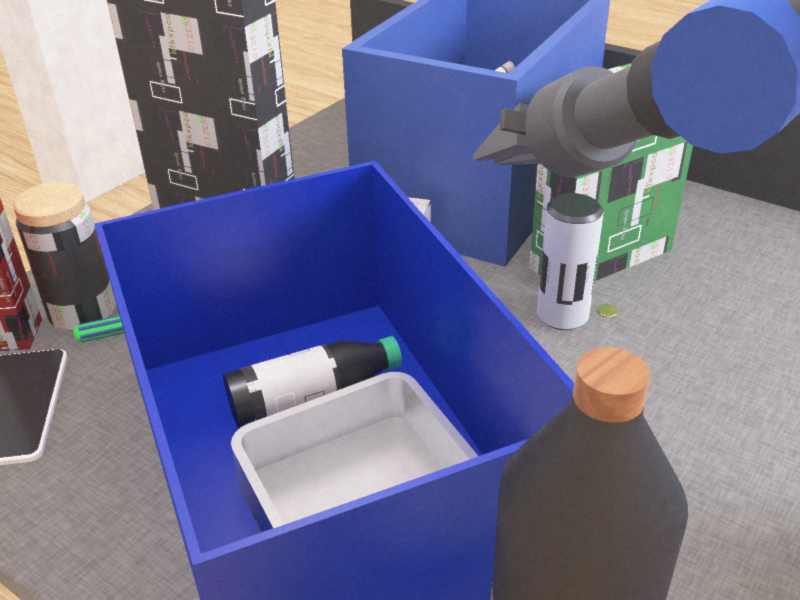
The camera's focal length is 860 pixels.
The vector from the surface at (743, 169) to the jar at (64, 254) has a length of 79.3 cm.
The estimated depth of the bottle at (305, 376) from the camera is 76.0 cm.
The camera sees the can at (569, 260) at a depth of 82.1 cm.
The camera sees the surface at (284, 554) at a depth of 48.2 cm.
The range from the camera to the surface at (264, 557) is 47.7 cm.
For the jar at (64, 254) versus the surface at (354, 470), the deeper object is the jar at (64, 254).
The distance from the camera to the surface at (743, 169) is 106.6 cm.
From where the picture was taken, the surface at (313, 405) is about 72.1 cm away.
